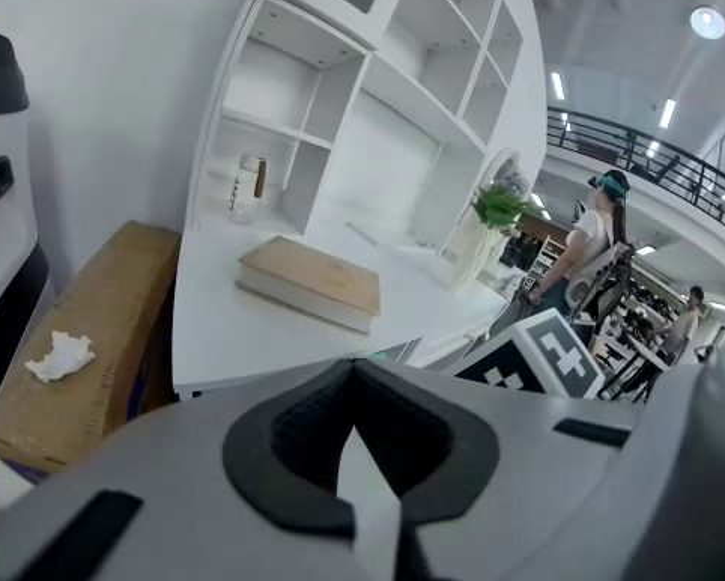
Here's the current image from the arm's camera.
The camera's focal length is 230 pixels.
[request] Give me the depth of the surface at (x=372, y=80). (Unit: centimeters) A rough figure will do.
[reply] around 51 cm
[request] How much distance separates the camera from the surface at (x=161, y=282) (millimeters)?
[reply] around 375 mm
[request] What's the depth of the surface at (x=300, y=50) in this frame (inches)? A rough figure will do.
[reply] around 15 in
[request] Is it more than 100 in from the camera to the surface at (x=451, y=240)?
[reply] no
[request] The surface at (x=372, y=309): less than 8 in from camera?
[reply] no
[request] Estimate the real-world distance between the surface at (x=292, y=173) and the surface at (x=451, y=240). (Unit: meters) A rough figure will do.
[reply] around 1.20 m
